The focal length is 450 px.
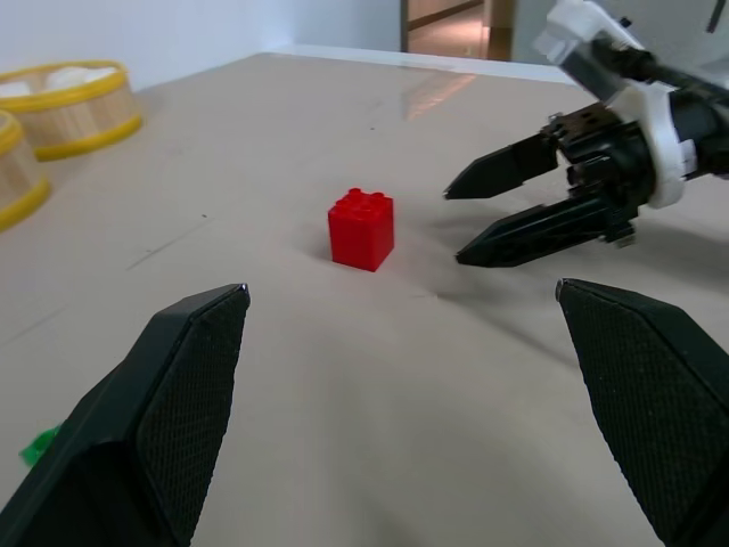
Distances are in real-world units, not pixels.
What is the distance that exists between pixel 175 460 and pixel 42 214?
0.410 m

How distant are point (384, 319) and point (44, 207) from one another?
337 millimetres

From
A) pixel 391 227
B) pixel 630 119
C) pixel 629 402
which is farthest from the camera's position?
pixel 391 227

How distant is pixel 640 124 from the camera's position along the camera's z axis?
212 mm

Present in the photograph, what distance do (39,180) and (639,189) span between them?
0.457m

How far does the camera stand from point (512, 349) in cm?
22.3

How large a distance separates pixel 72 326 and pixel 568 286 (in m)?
0.271

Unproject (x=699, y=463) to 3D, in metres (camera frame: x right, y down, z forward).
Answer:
(0.046, 0.026, 0.060)

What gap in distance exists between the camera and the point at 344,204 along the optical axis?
0.886ft

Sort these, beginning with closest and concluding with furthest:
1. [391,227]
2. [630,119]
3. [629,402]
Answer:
[629,402], [630,119], [391,227]

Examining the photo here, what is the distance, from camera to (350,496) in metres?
0.169

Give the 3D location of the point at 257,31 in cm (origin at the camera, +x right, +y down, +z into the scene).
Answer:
(-19.0, -43.5, 80.0)

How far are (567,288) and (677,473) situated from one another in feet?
0.139

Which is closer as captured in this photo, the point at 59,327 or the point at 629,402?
the point at 629,402

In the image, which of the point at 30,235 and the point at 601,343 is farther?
the point at 30,235

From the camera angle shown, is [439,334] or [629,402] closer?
[629,402]

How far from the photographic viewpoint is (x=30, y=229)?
0.360 meters

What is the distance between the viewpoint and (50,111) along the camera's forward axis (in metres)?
0.435

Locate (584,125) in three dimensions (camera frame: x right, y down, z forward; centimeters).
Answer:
(11.6, -7.7, 23.4)

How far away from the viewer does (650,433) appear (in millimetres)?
70

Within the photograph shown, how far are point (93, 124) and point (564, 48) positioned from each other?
1.514ft

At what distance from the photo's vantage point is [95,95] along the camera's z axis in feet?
1.508

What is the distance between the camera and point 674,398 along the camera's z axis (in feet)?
0.214
